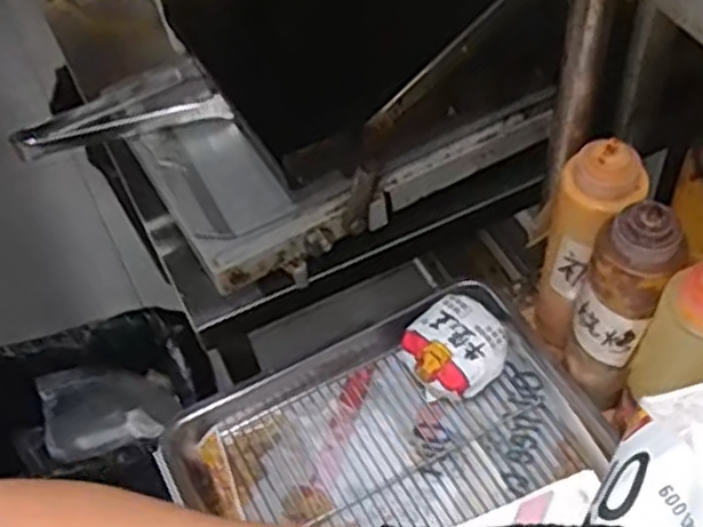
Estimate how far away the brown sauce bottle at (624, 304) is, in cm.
76.2
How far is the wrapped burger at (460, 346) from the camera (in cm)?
87.3
